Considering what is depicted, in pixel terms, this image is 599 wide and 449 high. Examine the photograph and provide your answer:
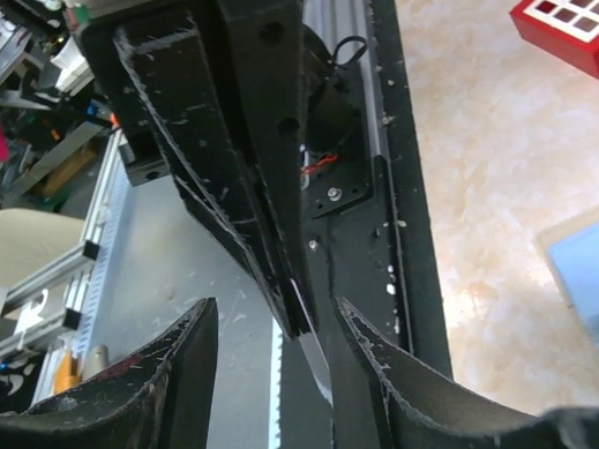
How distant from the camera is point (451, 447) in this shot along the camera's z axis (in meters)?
0.04

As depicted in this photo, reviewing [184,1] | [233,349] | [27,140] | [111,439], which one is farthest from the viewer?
[27,140]

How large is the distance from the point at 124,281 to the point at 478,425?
684mm

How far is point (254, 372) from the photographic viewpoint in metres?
0.45

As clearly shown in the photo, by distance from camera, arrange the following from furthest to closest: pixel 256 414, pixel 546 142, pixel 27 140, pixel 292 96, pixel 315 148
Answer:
pixel 27 140 → pixel 315 148 → pixel 256 414 → pixel 546 142 → pixel 292 96

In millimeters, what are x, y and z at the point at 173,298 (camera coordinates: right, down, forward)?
(-151, 88, 591)

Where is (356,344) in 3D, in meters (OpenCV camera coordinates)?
(0.012, 0.025, 0.103)

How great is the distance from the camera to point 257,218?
0.17 m

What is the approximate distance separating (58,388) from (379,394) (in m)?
0.65

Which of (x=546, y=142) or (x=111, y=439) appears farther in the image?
(x=546, y=142)

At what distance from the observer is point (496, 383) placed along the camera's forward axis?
0.32 metres

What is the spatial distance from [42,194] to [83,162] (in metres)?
0.53

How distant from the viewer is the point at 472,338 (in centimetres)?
34.5

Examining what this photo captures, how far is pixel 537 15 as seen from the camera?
39.9 centimetres

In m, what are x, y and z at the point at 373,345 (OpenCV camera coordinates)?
(0.015, 0.025, 0.104)

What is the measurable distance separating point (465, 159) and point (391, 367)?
14.13 inches

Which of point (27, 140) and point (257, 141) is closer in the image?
point (257, 141)

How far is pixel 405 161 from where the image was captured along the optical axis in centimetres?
47.0

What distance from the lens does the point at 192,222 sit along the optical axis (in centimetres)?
64.2

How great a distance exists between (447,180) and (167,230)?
39.6 centimetres

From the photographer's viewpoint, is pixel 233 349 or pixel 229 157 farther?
pixel 233 349

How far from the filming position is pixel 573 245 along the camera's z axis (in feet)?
1.07

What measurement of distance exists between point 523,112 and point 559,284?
0.497 feet
